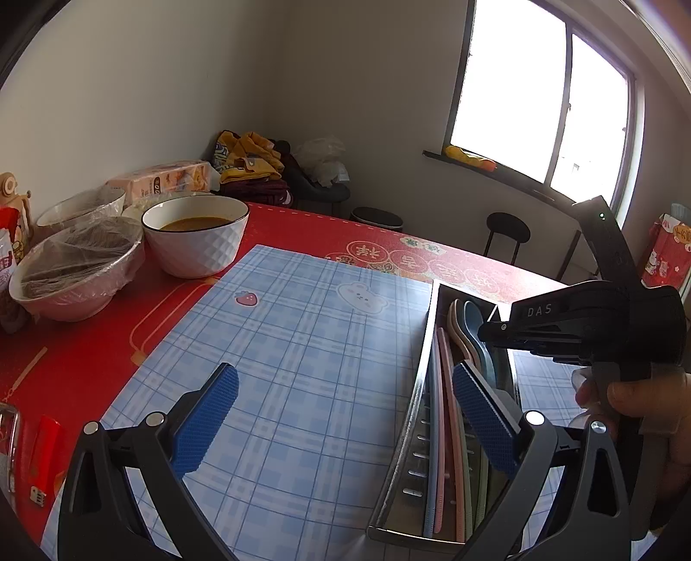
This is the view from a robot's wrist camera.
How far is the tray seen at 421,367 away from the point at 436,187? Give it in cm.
About 116 cm apart.
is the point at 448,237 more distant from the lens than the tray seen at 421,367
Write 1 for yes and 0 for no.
1
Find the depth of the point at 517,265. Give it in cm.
It's 126 cm away.
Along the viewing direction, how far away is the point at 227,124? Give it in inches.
Around 31 in.
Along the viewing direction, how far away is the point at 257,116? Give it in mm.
It's roughly 979 mm from the lens.
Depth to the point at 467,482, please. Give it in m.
0.14 m from the camera.
